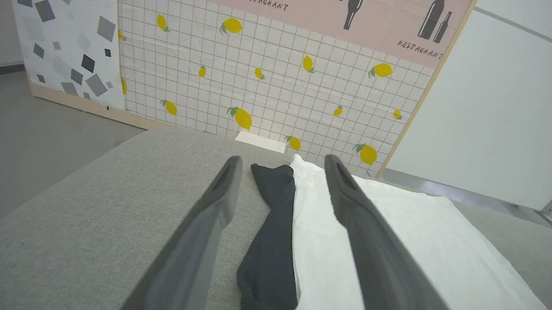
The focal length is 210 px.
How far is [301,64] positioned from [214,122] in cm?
47.2

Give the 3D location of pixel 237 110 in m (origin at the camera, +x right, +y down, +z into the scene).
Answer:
(-0.169, -0.166, 0.965)

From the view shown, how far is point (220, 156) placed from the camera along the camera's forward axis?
0.40 m

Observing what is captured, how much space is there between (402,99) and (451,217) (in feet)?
1.94

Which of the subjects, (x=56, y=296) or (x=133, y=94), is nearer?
(x=56, y=296)

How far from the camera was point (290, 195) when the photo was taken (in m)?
0.34

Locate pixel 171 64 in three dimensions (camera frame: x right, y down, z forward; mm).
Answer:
(-443, -355, 903)

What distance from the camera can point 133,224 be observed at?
0.24 meters

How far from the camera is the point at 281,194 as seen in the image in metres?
0.33

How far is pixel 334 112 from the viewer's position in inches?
35.80

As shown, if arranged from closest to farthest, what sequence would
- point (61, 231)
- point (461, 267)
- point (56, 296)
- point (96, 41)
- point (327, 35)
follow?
point (56, 296)
point (61, 231)
point (461, 267)
point (327, 35)
point (96, 41)

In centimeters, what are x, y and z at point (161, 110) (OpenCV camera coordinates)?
(-54.7, -18.0, 101.5)

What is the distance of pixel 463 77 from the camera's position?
93.3 cm

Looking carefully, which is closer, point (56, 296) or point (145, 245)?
point (56, 296)

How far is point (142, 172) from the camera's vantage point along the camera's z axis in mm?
317

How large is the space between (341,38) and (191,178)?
2.441 ft

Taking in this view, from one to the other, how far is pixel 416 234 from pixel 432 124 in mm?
952

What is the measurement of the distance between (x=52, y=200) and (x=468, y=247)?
0.59 metres

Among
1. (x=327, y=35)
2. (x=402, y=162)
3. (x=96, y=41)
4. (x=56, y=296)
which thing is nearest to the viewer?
(x=56, y=296)

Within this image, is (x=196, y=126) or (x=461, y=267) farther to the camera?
(x=196, y=126)

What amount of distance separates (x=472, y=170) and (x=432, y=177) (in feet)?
0.68

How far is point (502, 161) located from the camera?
108.6 cm

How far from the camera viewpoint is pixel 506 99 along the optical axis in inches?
37.33
